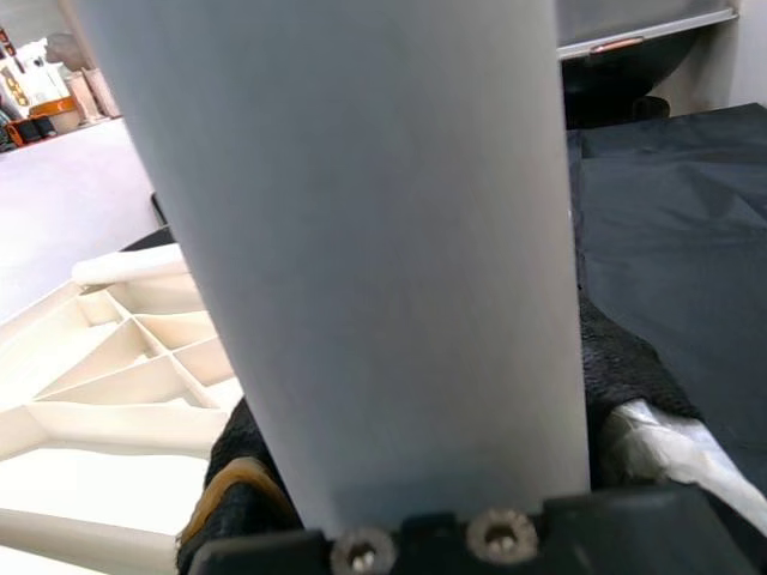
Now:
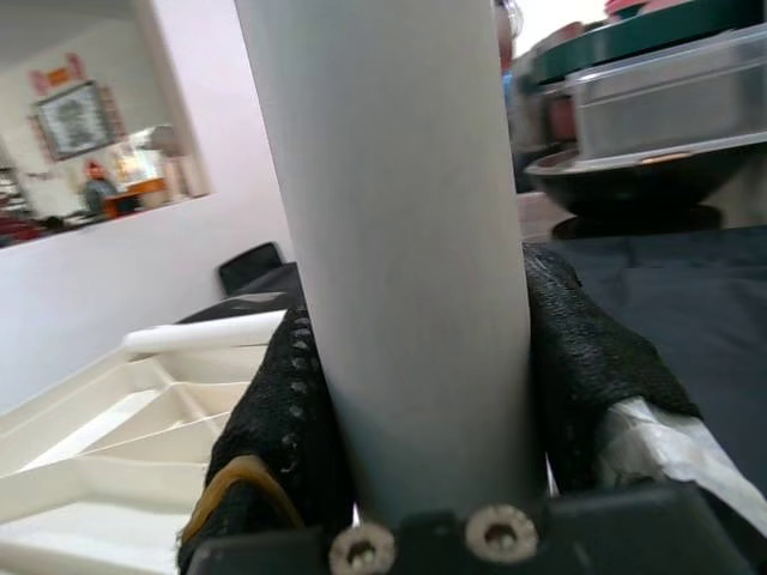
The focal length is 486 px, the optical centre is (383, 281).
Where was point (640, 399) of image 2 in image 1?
on the gripper
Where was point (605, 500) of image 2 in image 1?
on the gripper
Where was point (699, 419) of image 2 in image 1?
on the gripper
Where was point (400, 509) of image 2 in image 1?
on the gripper
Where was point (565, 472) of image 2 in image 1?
on the gripper
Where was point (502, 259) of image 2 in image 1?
moved
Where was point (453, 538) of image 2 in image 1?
on the gripper
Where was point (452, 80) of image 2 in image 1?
out of view
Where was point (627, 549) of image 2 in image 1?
on the gripper
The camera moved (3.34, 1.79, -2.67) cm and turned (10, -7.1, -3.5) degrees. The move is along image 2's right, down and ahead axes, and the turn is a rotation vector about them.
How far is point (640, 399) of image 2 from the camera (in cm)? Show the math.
Match in image 1: it moves with the camera, so can't triangulate
Depth by eye ≈ 5.6 cm
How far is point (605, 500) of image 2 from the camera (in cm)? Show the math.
Match in image 1: it moves with the camera, so can't triangulate
Depth by eye ≈ 5.8 cm
